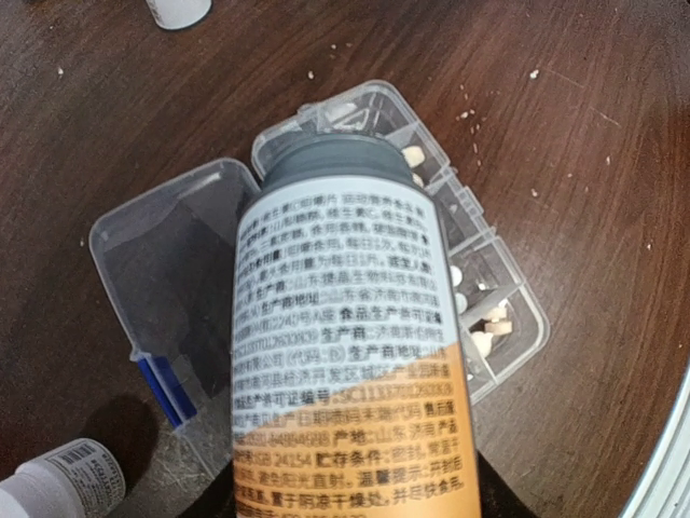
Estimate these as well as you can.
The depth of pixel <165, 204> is 0.137 m.
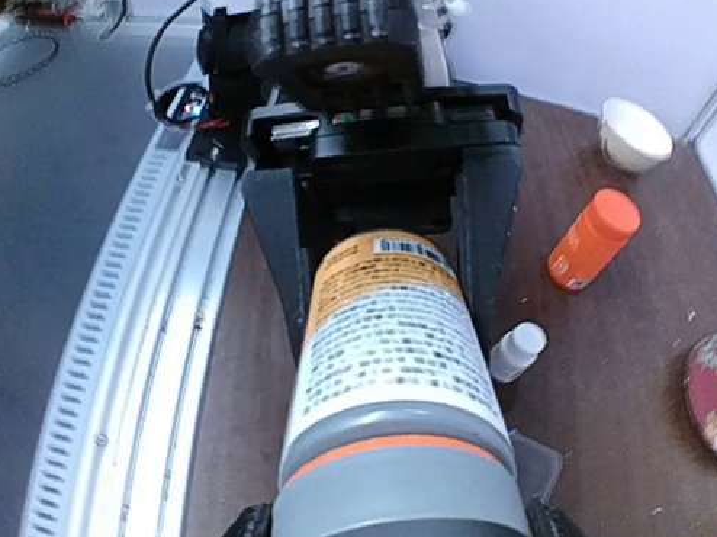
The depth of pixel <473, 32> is 0.670 m.
